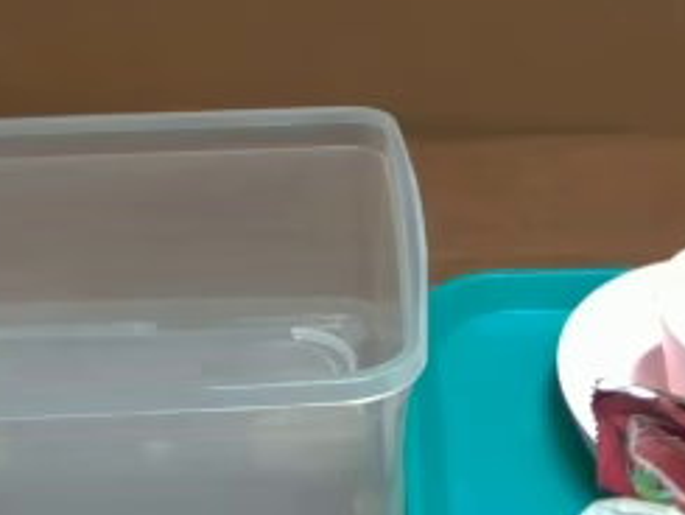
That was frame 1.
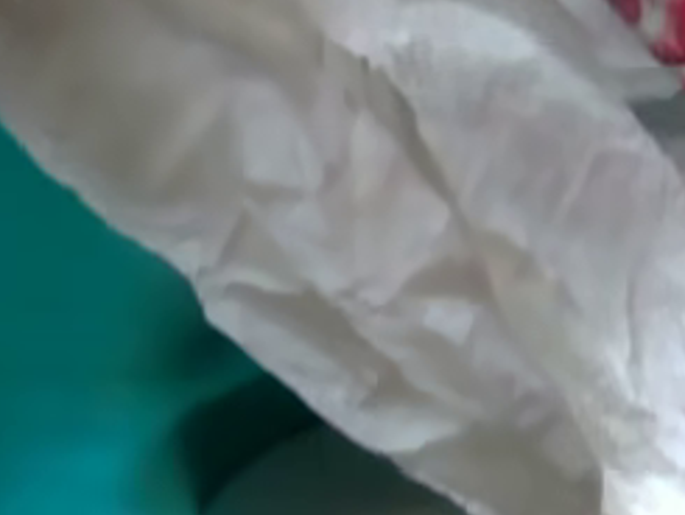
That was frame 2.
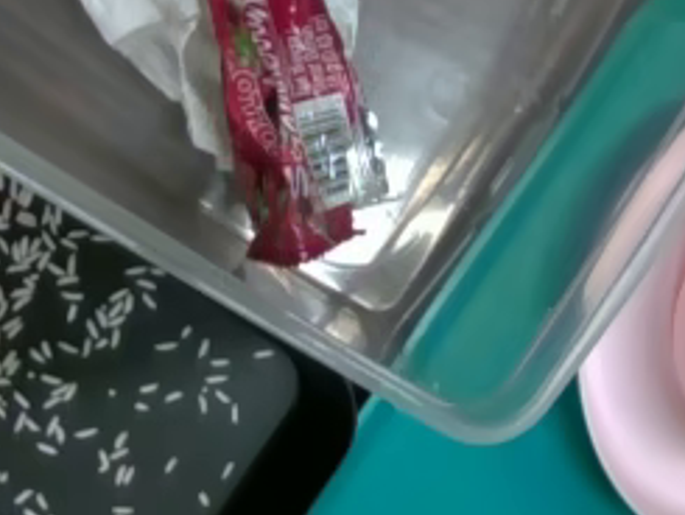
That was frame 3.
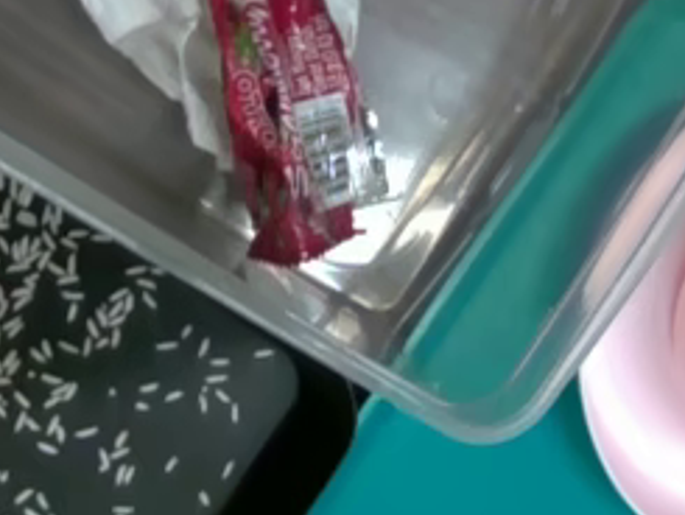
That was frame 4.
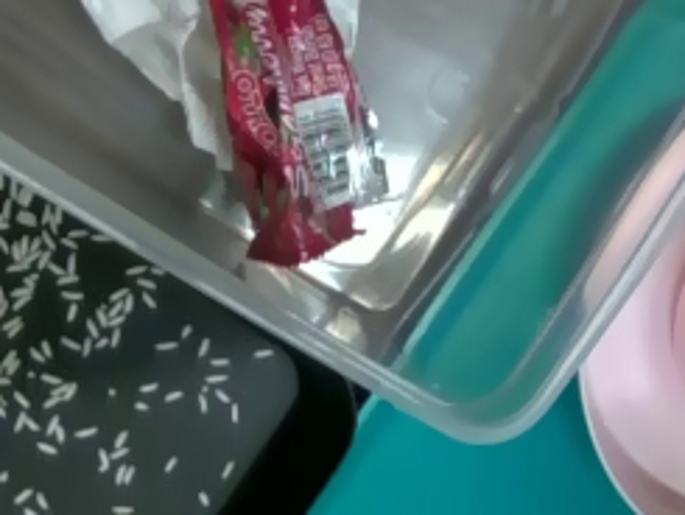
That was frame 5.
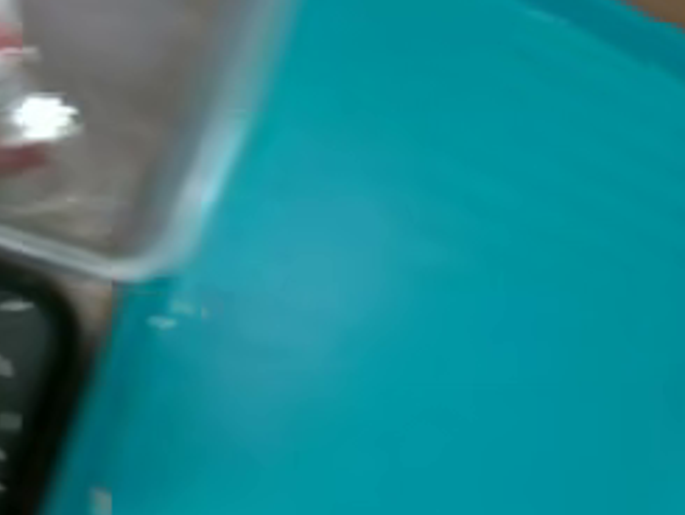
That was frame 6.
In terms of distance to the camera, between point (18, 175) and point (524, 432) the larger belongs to point (524, 432).
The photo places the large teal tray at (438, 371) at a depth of 15.3 inches.
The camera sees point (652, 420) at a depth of 16.5 inches.
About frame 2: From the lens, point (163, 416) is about 6.9 inches away.
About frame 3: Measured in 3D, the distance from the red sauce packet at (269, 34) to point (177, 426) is 5.3 inches.
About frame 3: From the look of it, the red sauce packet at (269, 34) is 10.0 inches from the camera.
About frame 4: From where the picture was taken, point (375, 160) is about 11.0 inches away.
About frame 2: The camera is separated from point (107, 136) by 4.0 inches.
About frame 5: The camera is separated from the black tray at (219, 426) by 12.2 inches.
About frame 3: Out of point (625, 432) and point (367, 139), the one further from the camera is point (625, 432).
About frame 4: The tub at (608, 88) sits 12.1 inches from the camera.
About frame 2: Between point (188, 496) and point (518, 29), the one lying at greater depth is point (188, 496).
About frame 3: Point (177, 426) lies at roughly 12.1 inches from the camera.
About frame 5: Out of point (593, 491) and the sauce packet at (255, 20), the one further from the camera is point (593, 491).
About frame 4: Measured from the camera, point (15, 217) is 11.3 inches away.
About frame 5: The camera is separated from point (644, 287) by 13.3 inches.
